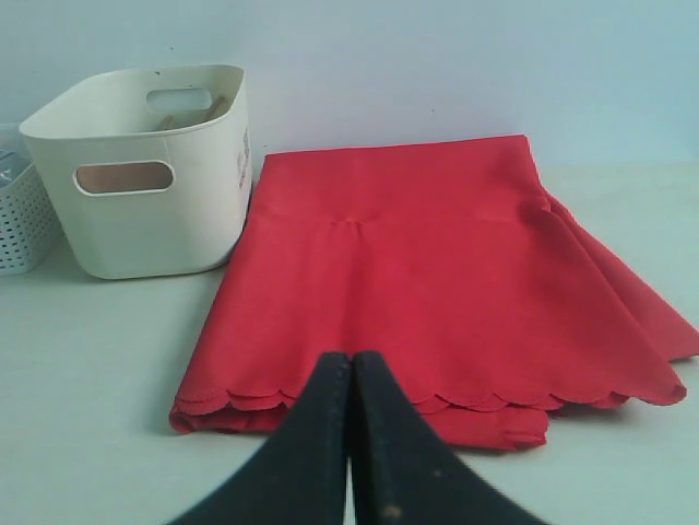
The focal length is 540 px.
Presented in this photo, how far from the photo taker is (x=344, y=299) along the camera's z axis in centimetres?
44.5

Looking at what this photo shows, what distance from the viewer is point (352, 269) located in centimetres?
48.3

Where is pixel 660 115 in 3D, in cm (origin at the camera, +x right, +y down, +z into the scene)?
(37.6, -15.1, 65.4)

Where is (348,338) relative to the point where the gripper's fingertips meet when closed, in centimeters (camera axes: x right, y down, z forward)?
(0.0, 4.0, 28.6)

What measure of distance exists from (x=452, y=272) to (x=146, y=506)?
292mm

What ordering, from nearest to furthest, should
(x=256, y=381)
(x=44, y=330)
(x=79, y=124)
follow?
(x=256, y=381) → (x=44, y=330) → (x=79, y=124)

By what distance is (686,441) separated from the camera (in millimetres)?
327

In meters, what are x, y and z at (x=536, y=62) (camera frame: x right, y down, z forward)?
(0.217, -0.205, 0.623)

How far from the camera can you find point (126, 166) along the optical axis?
45.2 centimetres

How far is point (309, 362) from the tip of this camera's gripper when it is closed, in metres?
0.265

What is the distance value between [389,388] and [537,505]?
0.248 metres

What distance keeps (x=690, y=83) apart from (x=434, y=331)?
18.74 inches

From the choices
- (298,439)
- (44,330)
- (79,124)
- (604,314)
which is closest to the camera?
(298,439)

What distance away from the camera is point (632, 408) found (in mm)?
351

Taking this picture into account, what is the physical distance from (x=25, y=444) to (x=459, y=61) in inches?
21.58

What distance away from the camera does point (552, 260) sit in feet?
1.549

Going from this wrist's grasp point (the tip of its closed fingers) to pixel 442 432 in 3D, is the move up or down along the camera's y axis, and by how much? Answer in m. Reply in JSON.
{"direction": "down", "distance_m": 0.084}

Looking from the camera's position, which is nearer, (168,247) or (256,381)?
(256,381)

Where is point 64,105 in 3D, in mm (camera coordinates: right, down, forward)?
(-279, -134, 537)

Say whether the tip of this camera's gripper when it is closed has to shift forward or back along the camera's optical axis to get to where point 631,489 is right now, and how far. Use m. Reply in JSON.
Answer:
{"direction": "forward", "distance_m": 0.181}

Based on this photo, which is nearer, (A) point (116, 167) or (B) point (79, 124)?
(A) point (116, 167)

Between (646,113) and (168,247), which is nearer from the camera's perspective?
(168,247)

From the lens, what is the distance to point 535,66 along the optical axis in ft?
2.048

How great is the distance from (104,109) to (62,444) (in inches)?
15.68

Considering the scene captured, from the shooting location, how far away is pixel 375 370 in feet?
0.346

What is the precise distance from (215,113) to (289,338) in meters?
0.358

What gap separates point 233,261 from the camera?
0.487 meters
